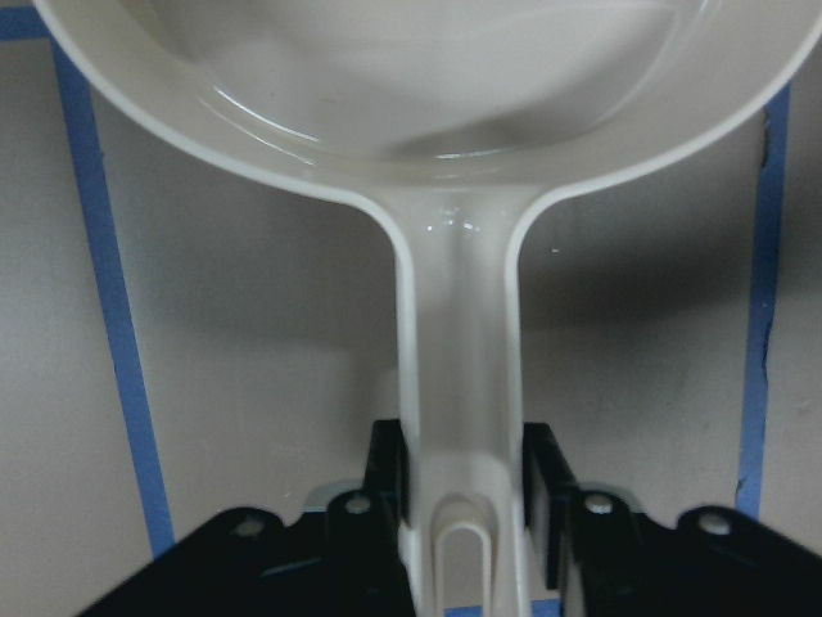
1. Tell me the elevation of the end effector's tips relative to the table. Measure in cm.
6.9 centimeters
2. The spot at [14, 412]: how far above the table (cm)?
0.0 centimeters
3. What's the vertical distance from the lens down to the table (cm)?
21.5 centimeters
